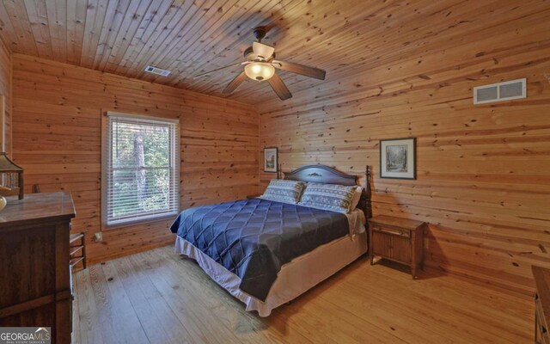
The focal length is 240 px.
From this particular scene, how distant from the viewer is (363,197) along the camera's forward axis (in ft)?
11.8

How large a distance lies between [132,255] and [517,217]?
4.83 meters

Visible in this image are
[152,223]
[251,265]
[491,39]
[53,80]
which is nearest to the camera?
[251,265]

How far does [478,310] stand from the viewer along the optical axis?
2219 millimetres

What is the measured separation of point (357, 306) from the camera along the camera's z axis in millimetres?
2297

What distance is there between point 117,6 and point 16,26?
1.16 m

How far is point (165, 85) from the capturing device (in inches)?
156

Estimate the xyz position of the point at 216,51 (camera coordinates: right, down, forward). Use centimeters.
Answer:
(-69, -143, 280)

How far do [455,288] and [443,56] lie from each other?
2660mm

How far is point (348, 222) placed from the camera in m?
3.14

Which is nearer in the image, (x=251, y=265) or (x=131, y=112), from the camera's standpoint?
(x=251, y=265)

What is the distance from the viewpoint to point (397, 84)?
3.22 m

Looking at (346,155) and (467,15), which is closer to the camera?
(467,15)

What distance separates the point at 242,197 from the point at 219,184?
65 cm

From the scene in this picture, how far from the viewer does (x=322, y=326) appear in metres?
2.04

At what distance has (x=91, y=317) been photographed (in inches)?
84.1

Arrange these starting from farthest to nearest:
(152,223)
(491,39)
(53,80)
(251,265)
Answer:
1. (152,223)
2. (53,80)
3. (491,39)
4. (251,265)

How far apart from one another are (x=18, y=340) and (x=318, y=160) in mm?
3835

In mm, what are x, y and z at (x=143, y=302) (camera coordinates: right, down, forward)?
(-1321, 1313, 2379)

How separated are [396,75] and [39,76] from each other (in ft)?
15.1

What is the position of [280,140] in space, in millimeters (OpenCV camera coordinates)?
(116, -653, 4910)

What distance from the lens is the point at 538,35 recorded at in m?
2.27
